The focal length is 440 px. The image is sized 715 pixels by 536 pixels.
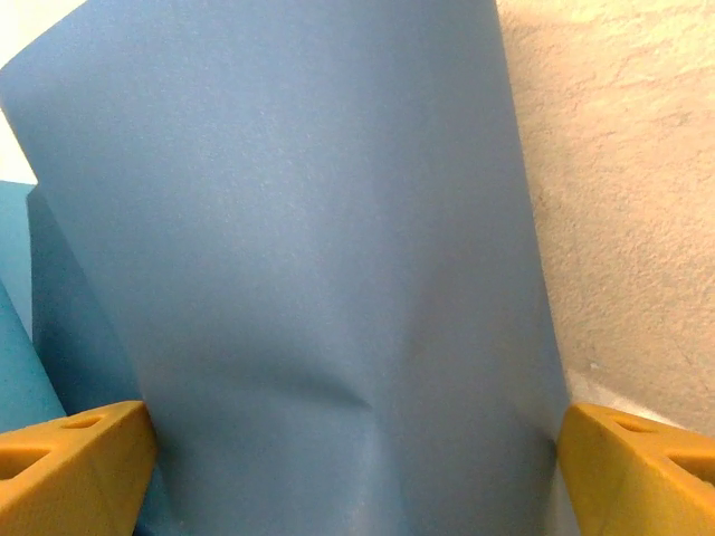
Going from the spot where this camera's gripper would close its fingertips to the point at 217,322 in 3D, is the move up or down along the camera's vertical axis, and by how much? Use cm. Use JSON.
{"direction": "up", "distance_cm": 2.4}

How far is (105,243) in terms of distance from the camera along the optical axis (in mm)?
88

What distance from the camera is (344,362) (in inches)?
2.64

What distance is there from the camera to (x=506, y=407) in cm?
8.1

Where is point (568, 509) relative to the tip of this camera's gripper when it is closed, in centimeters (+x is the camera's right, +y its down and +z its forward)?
(4.6, 2.0, 0.3)

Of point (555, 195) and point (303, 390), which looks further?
point (555, 195)

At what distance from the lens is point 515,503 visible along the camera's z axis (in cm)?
8.4

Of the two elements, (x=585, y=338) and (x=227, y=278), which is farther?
(x=585, y=338)

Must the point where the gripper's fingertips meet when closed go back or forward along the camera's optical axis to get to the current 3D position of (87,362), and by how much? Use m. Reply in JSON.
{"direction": "forward", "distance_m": 0.020}

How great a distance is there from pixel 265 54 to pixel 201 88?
0.042 ft

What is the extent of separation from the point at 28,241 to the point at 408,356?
110 millimetres

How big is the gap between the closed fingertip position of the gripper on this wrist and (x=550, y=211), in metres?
0.065

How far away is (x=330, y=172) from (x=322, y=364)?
0.030m

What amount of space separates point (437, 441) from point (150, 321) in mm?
59

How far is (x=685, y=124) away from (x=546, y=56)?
3.0cm

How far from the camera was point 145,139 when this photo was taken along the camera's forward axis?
7.7 cm

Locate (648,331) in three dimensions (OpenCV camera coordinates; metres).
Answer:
(0.064, 0.014, 0.095)

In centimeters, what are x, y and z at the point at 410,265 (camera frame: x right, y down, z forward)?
(0.9, 0.0, 6.8)

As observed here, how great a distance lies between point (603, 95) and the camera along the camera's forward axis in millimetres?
90

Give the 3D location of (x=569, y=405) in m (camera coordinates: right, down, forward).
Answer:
(0.045, 0.029, 0.092)

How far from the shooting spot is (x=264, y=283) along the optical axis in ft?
0.232

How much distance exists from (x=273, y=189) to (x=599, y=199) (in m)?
0.071

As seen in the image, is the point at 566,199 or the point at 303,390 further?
the point at 566,199

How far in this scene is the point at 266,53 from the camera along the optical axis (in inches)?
2.59

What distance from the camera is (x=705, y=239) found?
0.085 meters
